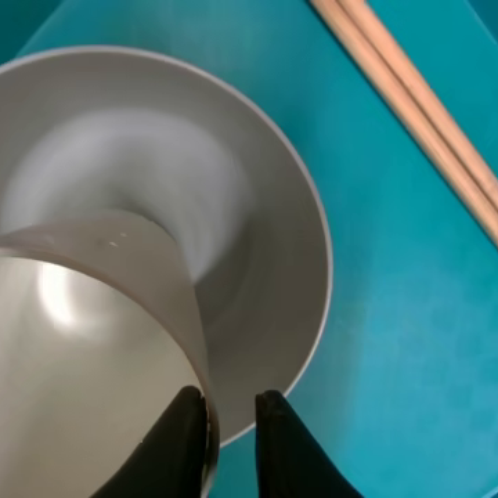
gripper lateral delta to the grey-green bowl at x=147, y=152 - Left by 1.1 in
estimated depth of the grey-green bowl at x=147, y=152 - 6.0 in
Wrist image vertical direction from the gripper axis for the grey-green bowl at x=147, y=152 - Up
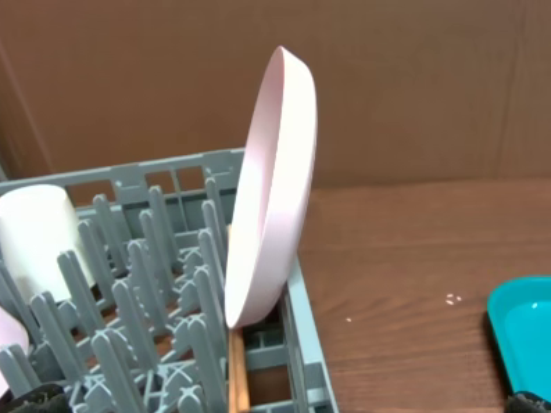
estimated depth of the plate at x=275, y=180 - 8.6 in
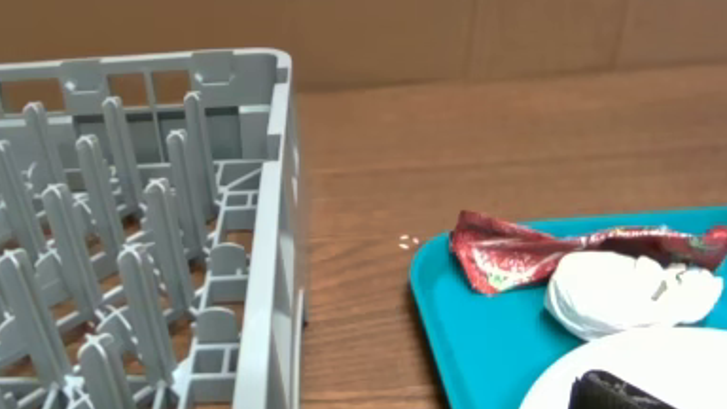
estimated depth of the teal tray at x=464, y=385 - 11.5 in
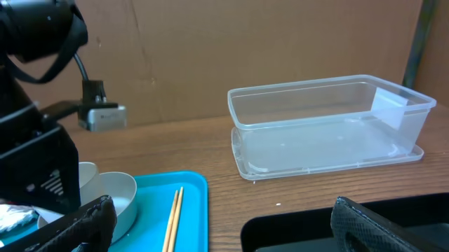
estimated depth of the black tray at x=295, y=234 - 10.5 in
